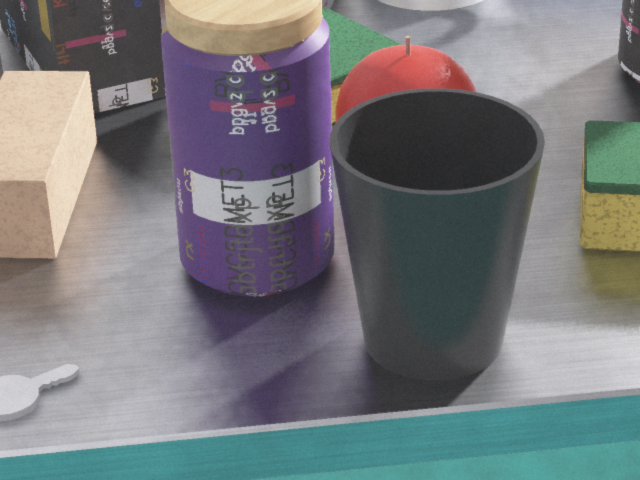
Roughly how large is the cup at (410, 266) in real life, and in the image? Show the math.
Physical span ≈ 12.6 cm
Opposite edges: (389, 370), (447, 89)
Apparent span = √((447 − 389)² + (370 − 89)²) = 287 px
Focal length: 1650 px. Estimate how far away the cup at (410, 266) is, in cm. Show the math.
Distance = focal length × physical span / apparent span = 1650 × 12.6 / 287 = 72.4 cm
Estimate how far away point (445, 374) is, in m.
0.720
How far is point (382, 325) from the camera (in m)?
0.713
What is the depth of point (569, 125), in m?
0.909
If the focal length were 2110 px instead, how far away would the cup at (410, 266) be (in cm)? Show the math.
Distance = focal length × physical span / apparent span = 2110 × 12.6 / 287 = 92.6 cm
